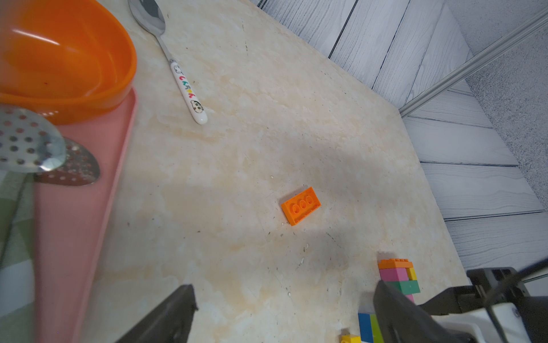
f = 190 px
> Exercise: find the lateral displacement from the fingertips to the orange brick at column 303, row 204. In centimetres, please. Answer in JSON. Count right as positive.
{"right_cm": 3.4}
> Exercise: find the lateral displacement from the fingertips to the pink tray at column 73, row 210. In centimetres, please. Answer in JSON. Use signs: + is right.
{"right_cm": -15.9}
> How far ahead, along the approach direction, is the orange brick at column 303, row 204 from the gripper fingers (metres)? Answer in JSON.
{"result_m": 0.172}
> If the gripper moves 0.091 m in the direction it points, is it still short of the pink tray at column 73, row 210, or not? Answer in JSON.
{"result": false}
